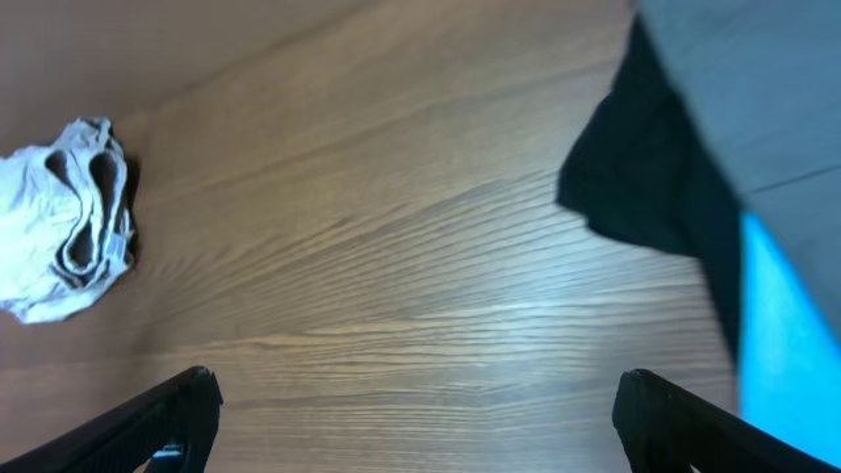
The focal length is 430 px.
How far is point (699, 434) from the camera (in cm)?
6.8
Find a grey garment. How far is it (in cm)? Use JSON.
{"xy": [749, 51], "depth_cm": 32.1}
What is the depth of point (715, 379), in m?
0.332
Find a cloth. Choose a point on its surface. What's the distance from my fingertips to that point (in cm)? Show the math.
Where the fingertips would meet: at (415, 391), depth: about 9.5 cm
Cloth: at (66, 221), depth: about 62.9 cm
Forward = object depth - fingertip depth = 62.9 - 9.5 = 53.4 cm
Right of the fingertips: about -52.2 cm
Down from the fingertips: about -5.5 cm
Distance = sqrt(forward^2 + right^2 + down^2) = sqrt(53.4^2 + (-52.2)^2 + (-5.5)^2) = 74.9 cm
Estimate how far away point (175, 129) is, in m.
0.624
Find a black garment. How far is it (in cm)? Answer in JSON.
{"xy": [644, 184], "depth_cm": 35.2}
